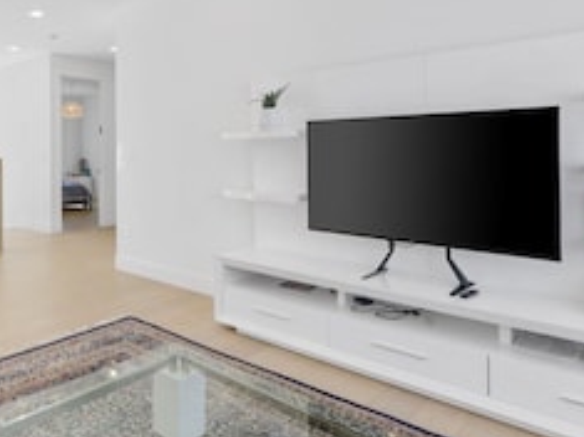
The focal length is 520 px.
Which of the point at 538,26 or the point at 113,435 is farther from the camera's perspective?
the point at 538,26

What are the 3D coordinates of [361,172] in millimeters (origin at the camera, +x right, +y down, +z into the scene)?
(303, -279, 3131)

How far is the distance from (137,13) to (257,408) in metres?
3.69

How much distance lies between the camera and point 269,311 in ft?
10.6

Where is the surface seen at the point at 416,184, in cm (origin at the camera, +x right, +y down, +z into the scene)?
(54, -20, 298)

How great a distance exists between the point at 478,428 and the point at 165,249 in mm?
2641

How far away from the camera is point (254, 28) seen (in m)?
3.73

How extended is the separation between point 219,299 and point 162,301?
75cm

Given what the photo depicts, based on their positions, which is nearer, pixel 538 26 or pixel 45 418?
pixel 45 418

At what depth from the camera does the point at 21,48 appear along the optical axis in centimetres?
587

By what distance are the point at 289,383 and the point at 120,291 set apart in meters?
1.91

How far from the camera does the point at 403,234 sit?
3.04m

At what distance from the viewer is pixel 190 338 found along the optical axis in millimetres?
3260

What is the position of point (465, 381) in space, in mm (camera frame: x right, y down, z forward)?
(661, 682, 2755)

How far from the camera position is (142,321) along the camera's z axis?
3474mm

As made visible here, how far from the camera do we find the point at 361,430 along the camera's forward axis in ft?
6.55

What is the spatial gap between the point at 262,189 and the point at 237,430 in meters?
1.99

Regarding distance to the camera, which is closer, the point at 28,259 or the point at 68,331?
the point at 68,331

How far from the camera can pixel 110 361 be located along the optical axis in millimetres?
2778

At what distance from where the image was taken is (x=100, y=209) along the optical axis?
7256mm

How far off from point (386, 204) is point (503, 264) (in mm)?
592

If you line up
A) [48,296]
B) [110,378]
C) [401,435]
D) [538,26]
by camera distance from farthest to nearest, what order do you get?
1. [48,296]
2. [538,26]
3. [401,435]
4. [110,378]

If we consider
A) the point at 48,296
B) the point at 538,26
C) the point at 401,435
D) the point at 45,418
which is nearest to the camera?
the point at 45,418
